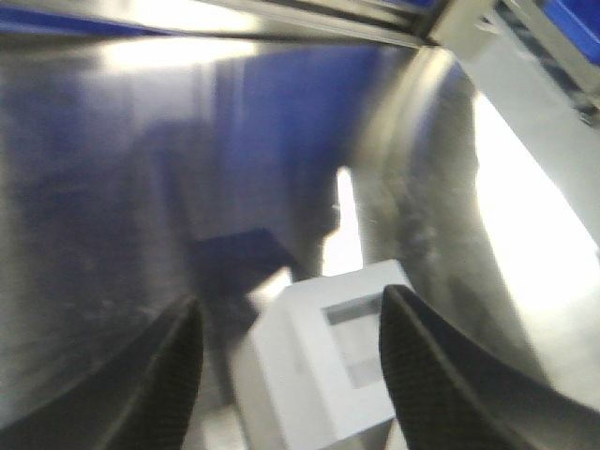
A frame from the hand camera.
what depth is pixel column 472, row 390 at
Tell me briefly.
The camera is 73 millimeters from pixel column 472, row 390.

Between pixel column 582, row 312 and pixel column 471, row 382, which is nearer the lens? Tell me briefly.
The nearer one is pixel column 471, row 382.

Please determine how far apart pixel column 582, row 312 and pixel column 242, row 137 are. Tell me briefly.
They're about 378 millimeters apart.

How do pixel column 475, row 215 and pixel column 553, row 354 compare, which is closer to the camera? Tell me briefly.
Pixel column 553, row 354 is closest.

Does the gap between the lens and pixel column 503, row 203 exceed 200 millimeters? Write 1 for yes and 0 for no.
1

Tell me how far into the scene pixel column 242, row 137 sits, measured from the camera. Tell me briefly.
Its depth is about 461 millimeters.

